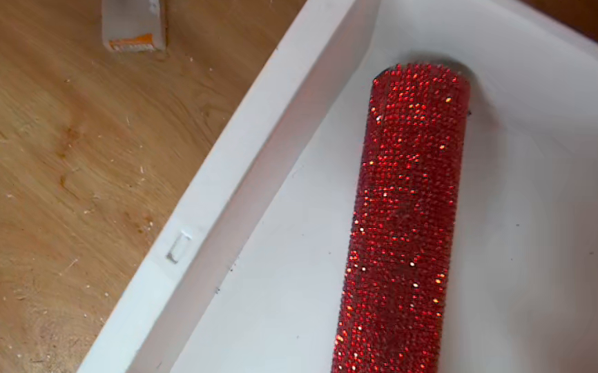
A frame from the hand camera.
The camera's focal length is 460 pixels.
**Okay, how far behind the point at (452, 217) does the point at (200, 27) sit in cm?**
21.4 centimetres.

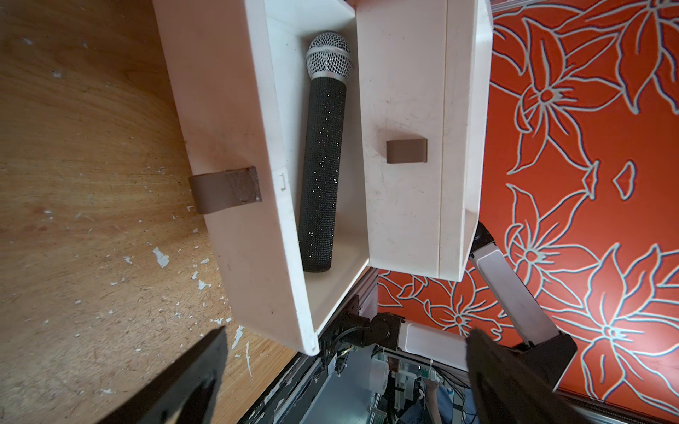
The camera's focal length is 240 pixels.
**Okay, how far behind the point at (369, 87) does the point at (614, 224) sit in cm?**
35.6 centimetres.

